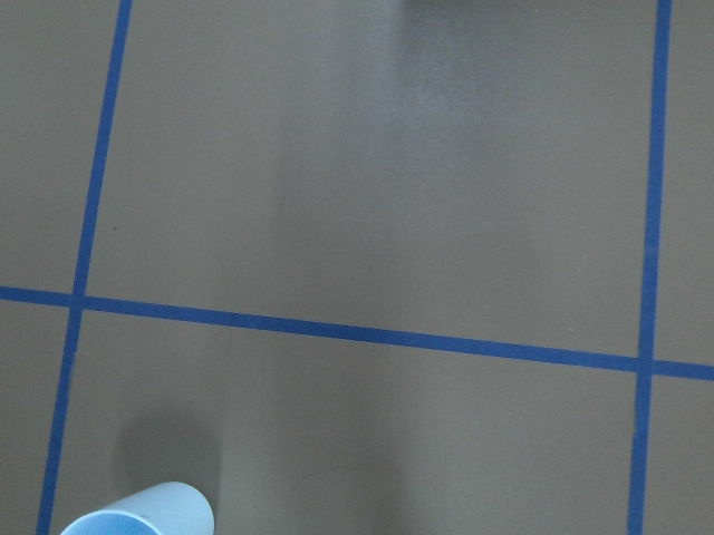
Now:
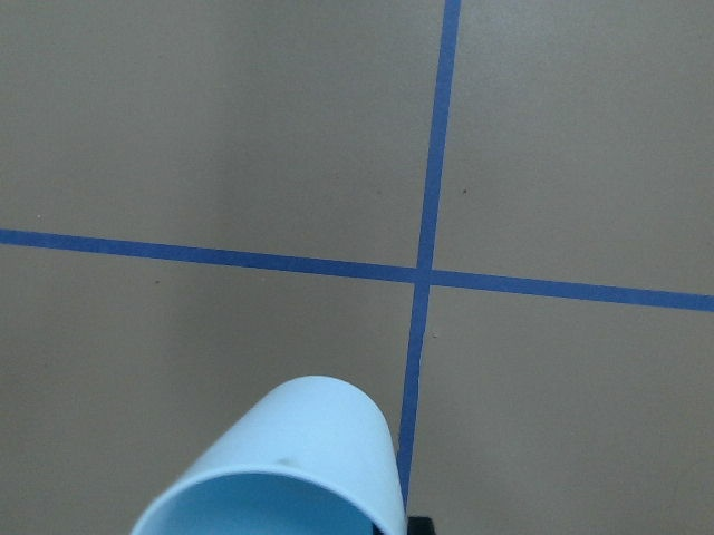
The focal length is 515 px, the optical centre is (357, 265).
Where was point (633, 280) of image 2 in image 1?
[253, 307]
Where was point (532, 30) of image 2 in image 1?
[176, 95]
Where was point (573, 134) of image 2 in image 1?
[206, 181]
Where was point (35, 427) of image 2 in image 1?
out of view
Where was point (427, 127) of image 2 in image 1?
[88, 174]
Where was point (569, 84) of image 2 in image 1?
[204, 139]
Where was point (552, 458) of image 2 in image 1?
[180, 469]
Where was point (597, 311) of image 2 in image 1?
[222, 334]
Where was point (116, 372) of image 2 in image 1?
out of view
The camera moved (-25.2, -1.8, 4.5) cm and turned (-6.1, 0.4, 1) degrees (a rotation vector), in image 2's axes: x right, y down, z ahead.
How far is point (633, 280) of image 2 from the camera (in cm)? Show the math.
In image 1: (253, 307)
Lens distortion: small
Corrected for the turn = (253, 307) rotated by (6.1, -0.4, -1) degrees = (250, 254)
Parallax in x = 250 - 633 = -383 px
Pixels from centre = 250 - 357 = -107 px
Depth = (focal length · move right - pixels from centre · move ahead) / parallax = (515 · (-25.2) - (-107) · 4.5) / (-383) = (-12978 - (-481.5)) / (-383) = -12496.5 / (-383) = 32.6 cm
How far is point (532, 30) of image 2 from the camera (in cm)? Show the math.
In image 1: (176, 95)
Lens distortion: small
Corrected for the turn = (176, 95) rotated by (6.1, -0.4, -1) degrees = (161, 35)
Parallax in x = 161 - 532 = -371 px
Pixels from centre = 161 - 357 = -196 px
Depth = (focal length · move right - pixels from centre · move ahead) / parallax = (515 · (-25.2) - (-196) · 4.5) / (-371) = (-12978 - (-882)) / (-371) = -12096 / (-371) = 32.6 cm
